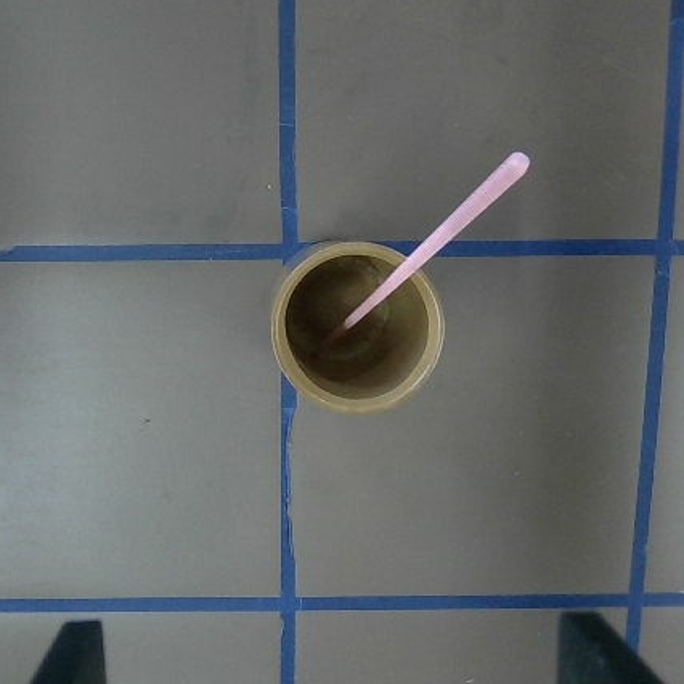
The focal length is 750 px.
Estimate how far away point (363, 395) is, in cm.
37.2
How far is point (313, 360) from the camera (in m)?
0.459
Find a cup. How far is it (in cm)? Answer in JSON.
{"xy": [373, 370], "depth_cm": 42.7}
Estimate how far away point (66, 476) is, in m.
0.497
